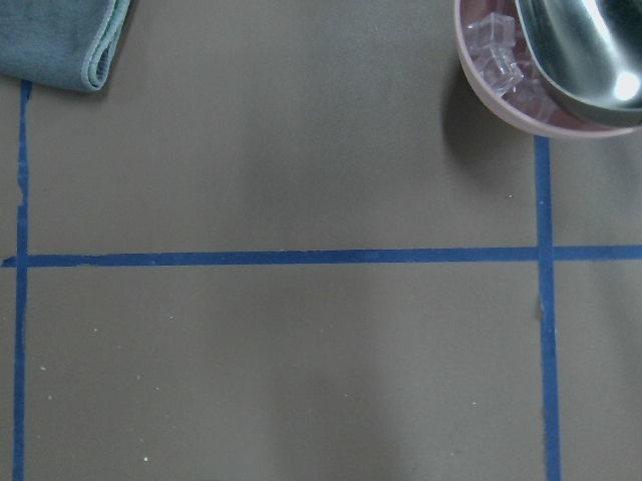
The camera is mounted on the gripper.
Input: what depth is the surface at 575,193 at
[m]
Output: 0.32 metres.
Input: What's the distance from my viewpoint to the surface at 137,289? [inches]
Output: 14 inches.
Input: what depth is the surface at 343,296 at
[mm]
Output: 341 millimetres.
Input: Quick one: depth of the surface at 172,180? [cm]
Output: 36 centimetres.
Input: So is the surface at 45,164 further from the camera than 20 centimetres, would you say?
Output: Yes.
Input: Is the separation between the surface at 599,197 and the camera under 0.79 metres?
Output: Yes.
